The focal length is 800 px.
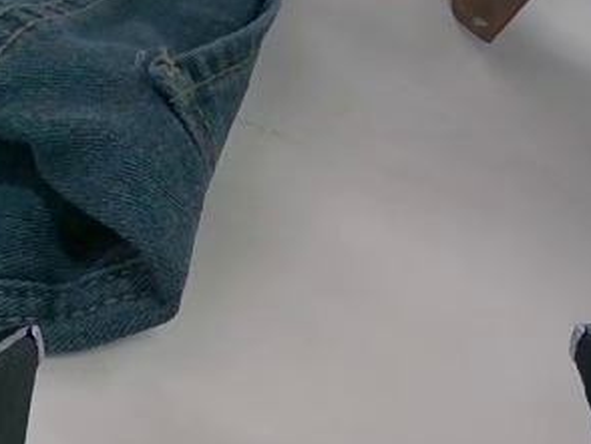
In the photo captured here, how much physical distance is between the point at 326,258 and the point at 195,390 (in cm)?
5.3

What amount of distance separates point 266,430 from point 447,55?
164 mm

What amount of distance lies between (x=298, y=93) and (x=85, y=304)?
0.108 metres

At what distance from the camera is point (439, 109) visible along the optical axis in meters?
0.256

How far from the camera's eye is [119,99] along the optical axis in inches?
7.23

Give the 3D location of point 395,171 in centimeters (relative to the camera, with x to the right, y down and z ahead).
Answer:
(2.8, -1.4, 23.0)

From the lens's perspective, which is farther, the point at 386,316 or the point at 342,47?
the point at 342,47

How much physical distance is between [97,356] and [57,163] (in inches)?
1.65

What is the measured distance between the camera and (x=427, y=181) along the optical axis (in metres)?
0.231

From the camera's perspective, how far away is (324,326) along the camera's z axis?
18.4 cm

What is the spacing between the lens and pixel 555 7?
0.322 metres

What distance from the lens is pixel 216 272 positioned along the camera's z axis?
0.186m

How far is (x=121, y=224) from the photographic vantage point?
163mm

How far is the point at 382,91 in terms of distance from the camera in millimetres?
255

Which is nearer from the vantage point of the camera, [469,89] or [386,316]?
[386,316]

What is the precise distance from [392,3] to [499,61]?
1.69 inches

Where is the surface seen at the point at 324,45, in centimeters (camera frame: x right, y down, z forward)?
(0.9, -5.6, 26.4)

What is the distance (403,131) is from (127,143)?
97 mm

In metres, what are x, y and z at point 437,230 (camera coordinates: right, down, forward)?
(0.038, 0.002, 0.218)

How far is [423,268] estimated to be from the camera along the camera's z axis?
0.676 ft
